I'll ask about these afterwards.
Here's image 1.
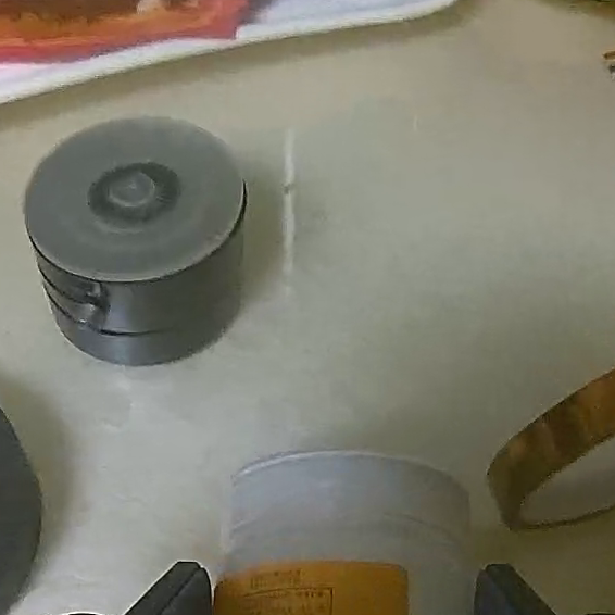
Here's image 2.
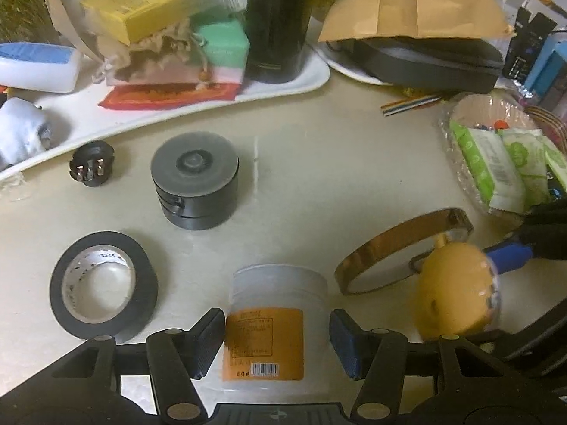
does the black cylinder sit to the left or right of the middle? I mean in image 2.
Left.
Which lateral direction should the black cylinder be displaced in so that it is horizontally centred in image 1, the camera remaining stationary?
Right.
